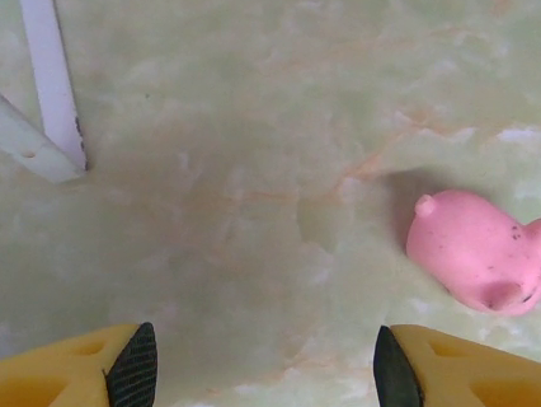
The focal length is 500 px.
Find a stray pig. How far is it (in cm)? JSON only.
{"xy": [480, 253], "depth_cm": 14.9}
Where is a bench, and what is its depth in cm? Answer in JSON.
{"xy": [41, 15], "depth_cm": 18.7}
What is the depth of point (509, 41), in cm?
19.6
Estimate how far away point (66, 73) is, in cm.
18.1
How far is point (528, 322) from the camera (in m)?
0.17
